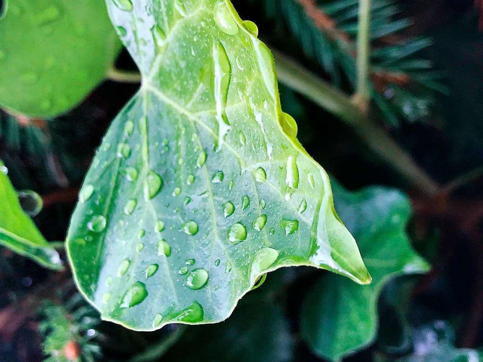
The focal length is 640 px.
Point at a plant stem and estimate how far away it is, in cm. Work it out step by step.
Pixel: (353, 121)
Opposite edges: (272, 50), (437, 191)
Size in the image = √((437 - 272)² + (191 - 50)²) = 217 px
Physical size ≈ 4.8 cm
Distance = focal length · physical size / size in the image = 640 · 4.8 / 217 = 14.2 cm
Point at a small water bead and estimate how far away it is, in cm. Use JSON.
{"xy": [292, 173], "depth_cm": 9.1}
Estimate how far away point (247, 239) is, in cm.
9.5
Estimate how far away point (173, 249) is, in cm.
10.2
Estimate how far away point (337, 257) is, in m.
0.09
